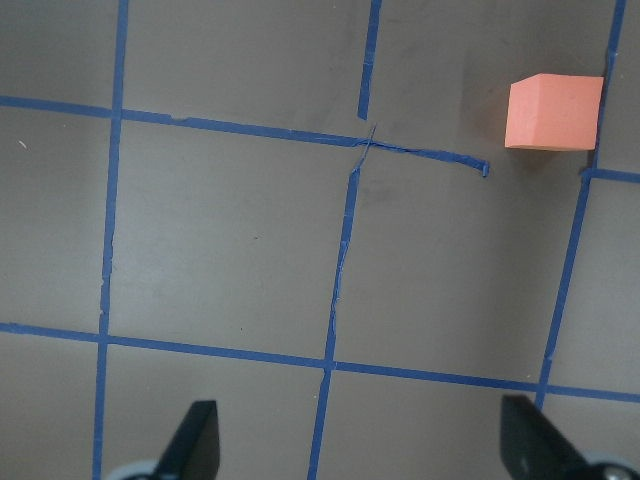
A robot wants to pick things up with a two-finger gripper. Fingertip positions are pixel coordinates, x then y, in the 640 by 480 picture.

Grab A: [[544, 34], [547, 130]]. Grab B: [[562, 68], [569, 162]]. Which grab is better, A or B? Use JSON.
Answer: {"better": "B", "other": "finger_hits_object"}

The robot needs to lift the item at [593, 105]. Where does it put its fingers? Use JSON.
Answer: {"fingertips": [[544, 158], [555, 71]]}

